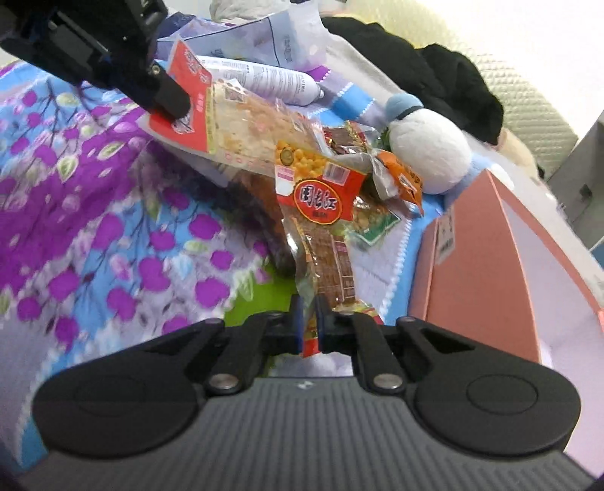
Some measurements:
Query: Nearer to camera: the plush toy @ (427, 147), or the box @ (483, 264)?
Result: The box
Query: Nearer to camera: the spot at pixel (86, 199), or the spot at pixel (520, 286)?
Result: The spot at pixel (520, 286)
Query: Nearer to camera: the spot at pixel (481, 272), or the spot at pixel (418, 148)?
Result: The spot at pixel (481, 272)
Query: Nearer to camera: the brown snack packet @ (328, 261), or the spot at pixel (448, 420)?
Result: The spot at pixel (448, 420)
Query: Nearer to camera: the spot at pixel (370, 138), or the spot at pixel (410, 80)?
Result: The spot at pixel (370, 138)
Query: What distance separates the spot at pixel (520, 286) from the plush toy @ (427, 147)?
Result: 29 centimeters
